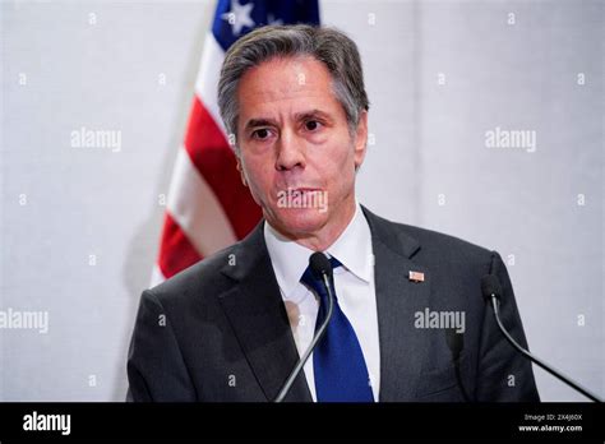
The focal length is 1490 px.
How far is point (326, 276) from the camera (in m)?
1.590
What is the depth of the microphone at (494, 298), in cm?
159.0
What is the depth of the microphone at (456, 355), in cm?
166.9
